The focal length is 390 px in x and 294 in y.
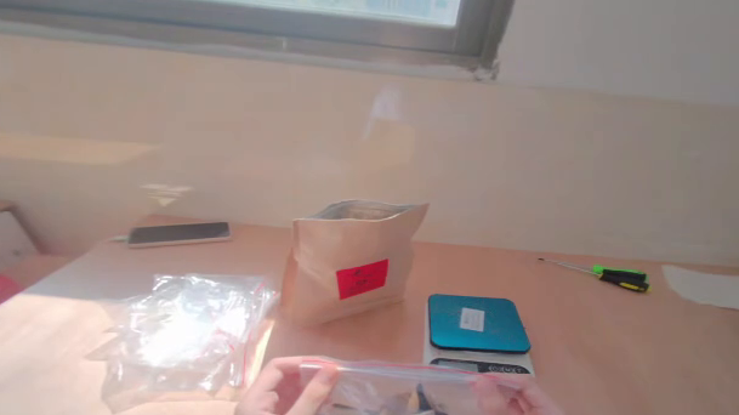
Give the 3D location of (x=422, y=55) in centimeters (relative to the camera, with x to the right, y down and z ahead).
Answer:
(8.1, -28.6, 62.0)

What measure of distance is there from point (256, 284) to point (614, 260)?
670 millimetres

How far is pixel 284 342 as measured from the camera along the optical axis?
479 mm

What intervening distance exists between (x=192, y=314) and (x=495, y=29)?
2.112 feet

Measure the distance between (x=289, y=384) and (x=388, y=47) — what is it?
0.60 m

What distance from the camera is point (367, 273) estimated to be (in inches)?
18.03

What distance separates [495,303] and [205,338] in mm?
383

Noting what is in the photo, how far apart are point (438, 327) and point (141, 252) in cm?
52.5

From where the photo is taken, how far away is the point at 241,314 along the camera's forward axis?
1.600ft

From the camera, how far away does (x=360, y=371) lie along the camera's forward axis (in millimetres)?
257

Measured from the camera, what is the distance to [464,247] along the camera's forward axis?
76.1 centimetres

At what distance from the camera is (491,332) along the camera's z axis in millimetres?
463

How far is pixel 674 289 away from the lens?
0.62m

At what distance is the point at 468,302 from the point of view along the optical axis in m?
0.53

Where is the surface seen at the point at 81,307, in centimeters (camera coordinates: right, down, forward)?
(-39.7, 18.8, 54.8)

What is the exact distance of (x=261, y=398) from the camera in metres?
0.24

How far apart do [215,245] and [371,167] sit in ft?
1.25

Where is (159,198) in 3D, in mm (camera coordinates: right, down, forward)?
(-445, -15, 890)
